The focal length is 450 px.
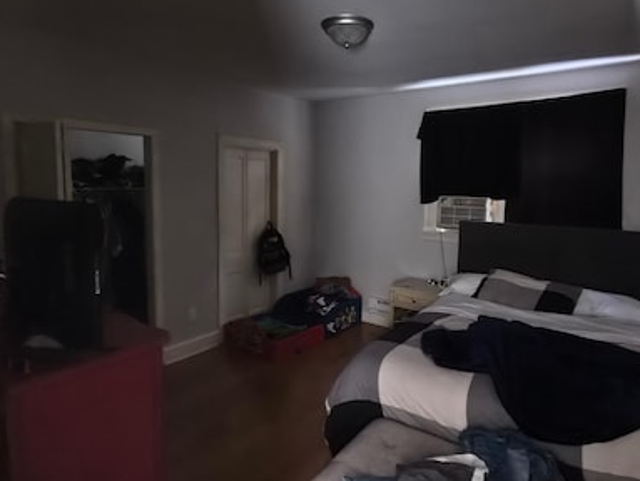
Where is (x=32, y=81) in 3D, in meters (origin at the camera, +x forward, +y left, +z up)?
(2.77, 1.72, 0.97)

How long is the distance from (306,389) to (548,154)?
2.60m

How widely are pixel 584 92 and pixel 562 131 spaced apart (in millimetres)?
320

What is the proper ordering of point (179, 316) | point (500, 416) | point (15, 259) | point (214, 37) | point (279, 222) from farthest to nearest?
point (279, 222) > point (179, 316) > point (214, 37) > point (500, 416) > point (15, 259)

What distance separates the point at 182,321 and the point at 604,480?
304cm

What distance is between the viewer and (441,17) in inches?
88.5

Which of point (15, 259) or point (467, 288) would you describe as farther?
point (467, 288)

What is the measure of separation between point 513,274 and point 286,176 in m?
2.37

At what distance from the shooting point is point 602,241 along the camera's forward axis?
3.24m

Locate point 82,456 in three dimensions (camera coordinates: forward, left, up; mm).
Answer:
(1394, 693, -634)

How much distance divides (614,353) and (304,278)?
324 cm

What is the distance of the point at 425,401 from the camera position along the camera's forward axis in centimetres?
206

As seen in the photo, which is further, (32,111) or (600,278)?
(600,278)

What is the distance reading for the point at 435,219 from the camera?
423cm

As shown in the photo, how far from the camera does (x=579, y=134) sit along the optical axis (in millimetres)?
3327

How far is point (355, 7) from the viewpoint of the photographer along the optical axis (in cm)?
212

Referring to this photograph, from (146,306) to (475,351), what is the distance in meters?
2.54

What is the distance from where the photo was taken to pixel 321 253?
5017 millimetres

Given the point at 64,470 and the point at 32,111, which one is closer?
the point at 64,470

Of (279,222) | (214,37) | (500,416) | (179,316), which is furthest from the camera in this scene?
(279,222)

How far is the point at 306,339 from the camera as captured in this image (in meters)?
3.98

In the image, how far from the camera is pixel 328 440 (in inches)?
93.1

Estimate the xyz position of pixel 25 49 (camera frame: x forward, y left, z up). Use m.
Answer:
(2.72, 1.74, 1.15)
